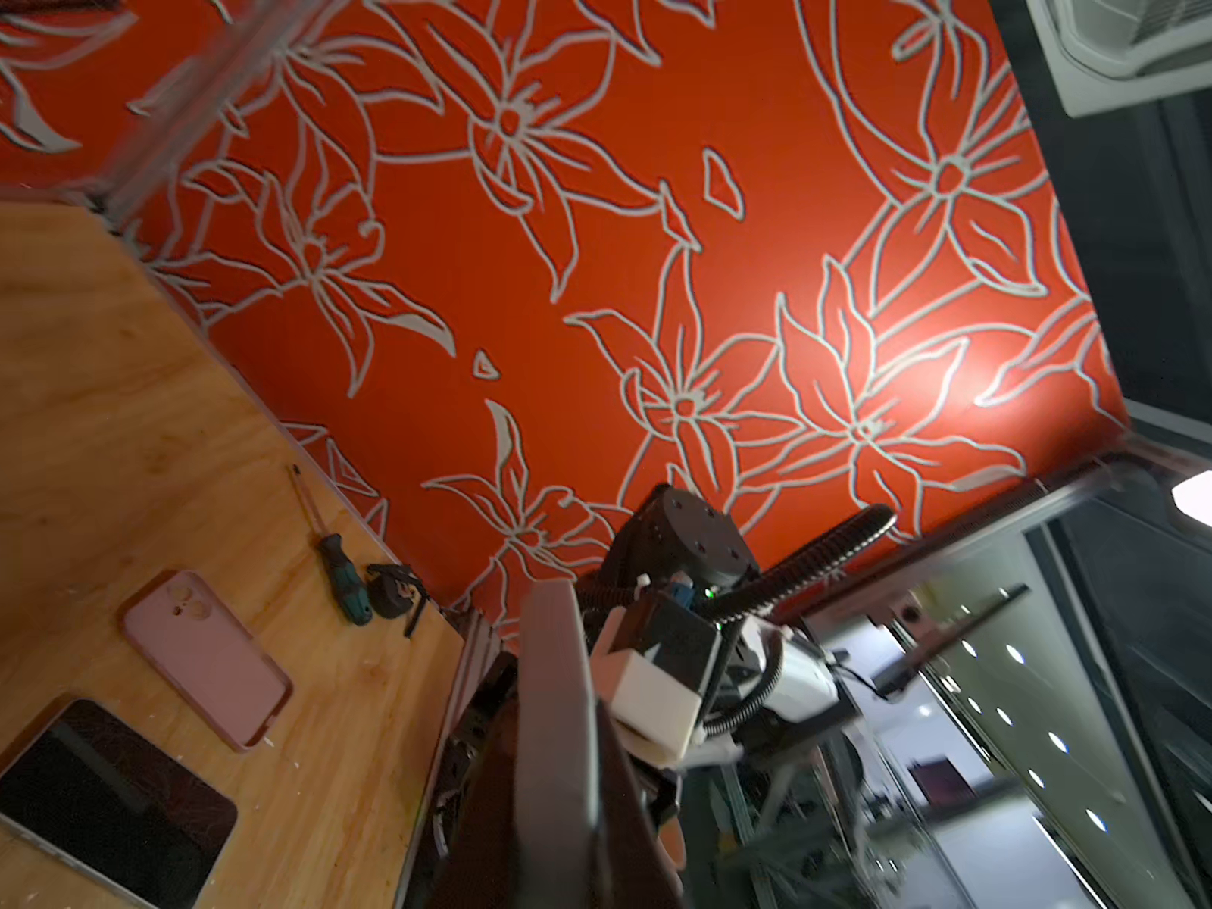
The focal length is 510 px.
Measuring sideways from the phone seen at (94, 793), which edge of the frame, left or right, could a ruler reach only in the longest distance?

Right

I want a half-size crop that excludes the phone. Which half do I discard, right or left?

Left

